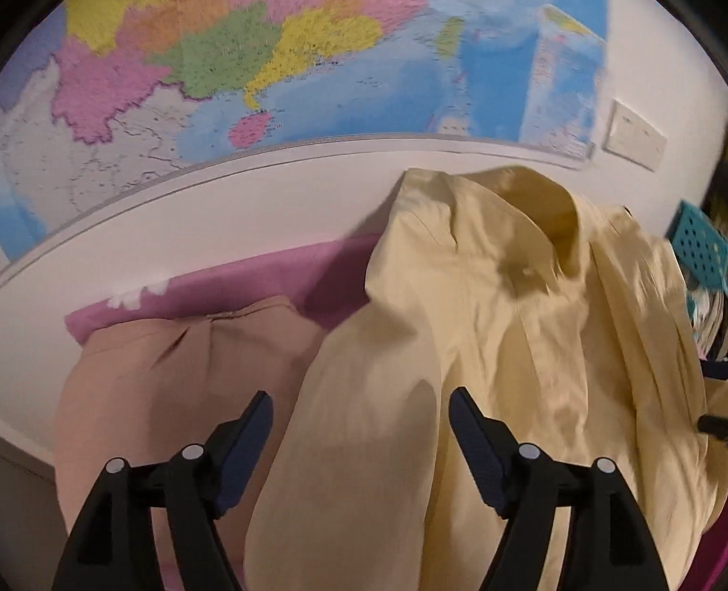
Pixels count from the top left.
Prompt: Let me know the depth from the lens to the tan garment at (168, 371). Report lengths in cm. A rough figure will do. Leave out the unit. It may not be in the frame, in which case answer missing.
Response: 22

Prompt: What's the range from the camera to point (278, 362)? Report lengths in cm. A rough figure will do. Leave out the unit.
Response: 23

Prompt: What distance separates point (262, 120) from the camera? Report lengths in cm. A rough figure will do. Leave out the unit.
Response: 24

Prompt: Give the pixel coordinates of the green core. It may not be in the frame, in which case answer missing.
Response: missing

